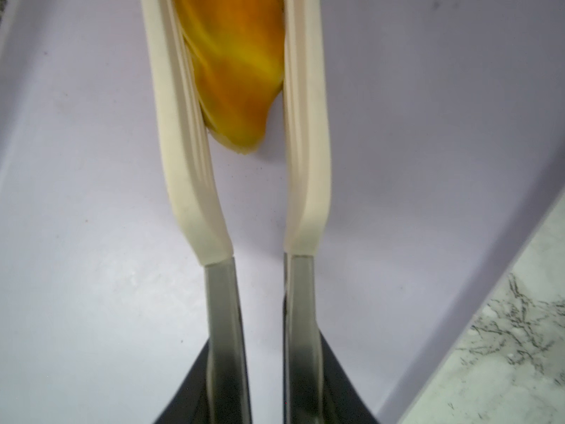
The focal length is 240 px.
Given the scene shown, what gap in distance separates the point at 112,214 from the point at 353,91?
135 mm

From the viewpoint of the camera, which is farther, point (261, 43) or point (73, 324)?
point (73, 324)

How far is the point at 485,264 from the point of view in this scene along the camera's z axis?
16.0 centimetres

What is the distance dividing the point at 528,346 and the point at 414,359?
0.10 metres

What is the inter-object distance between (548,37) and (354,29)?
0.11m

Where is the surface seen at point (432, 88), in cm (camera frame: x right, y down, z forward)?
(7.9, -6.2, 12.9)

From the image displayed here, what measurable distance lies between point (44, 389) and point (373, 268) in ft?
0.66

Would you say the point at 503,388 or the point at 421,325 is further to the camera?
the point at 503,388

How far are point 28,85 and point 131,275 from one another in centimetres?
9.3

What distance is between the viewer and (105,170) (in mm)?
109

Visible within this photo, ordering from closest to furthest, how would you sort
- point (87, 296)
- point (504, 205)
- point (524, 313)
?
1. point (87, 296)
2. point (504, 205)
3. point (524, 313)

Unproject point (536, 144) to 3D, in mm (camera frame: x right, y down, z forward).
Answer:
(149, -37, 148)

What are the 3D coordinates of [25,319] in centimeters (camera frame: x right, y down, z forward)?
(-13.5, 5.3, 11.9)

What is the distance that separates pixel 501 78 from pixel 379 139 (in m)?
0.07

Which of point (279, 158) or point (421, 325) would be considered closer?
point (279, 158)

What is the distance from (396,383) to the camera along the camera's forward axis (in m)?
0.17

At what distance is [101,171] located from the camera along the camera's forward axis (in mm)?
109

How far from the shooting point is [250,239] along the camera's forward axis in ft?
0.43

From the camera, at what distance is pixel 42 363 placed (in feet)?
0.41

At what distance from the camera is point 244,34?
0.266 feet

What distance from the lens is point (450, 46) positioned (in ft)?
0.41

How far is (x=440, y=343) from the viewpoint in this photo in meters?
0.17

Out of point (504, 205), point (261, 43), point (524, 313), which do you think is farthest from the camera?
point (524, 313)
